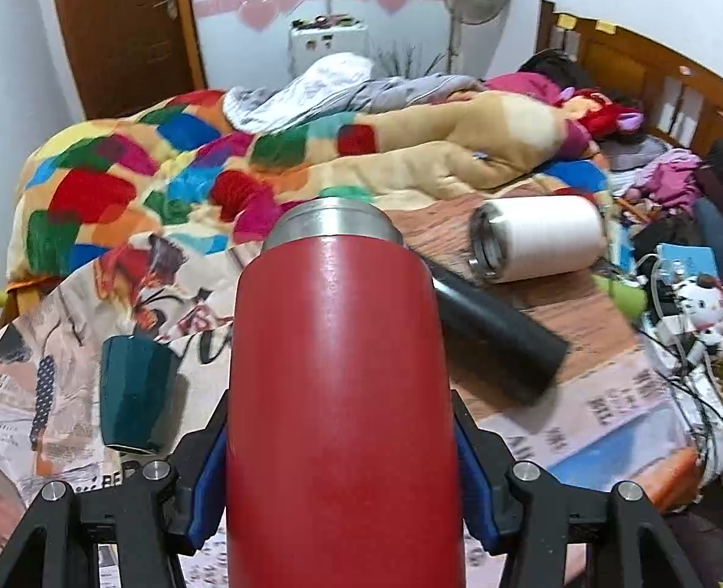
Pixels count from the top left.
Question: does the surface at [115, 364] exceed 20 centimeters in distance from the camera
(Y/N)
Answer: Y

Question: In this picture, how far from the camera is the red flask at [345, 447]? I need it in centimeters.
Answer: 7.0

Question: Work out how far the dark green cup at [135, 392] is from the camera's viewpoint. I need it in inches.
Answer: 9.5

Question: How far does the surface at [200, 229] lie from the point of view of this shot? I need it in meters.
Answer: 0.599

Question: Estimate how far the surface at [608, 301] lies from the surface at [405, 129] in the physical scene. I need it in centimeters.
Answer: 50.7

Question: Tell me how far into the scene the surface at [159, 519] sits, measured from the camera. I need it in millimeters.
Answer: 58

